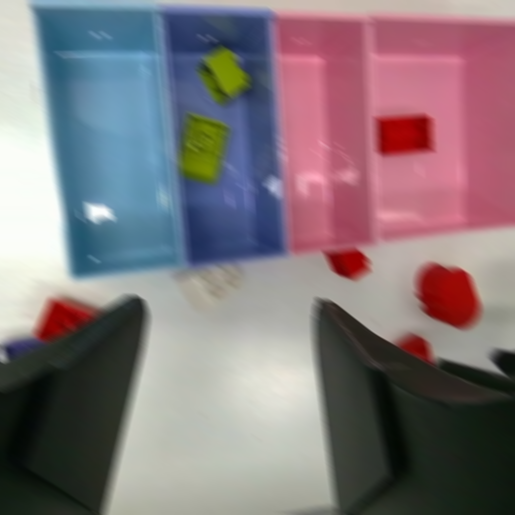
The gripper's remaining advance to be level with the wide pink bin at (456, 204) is 9.1 inches.
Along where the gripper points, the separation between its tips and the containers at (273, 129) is 6.9 inches.
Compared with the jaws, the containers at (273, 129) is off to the right.
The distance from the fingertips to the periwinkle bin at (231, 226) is 8.5 inches.
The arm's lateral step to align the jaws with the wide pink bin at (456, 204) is 8.6 inches to the right.
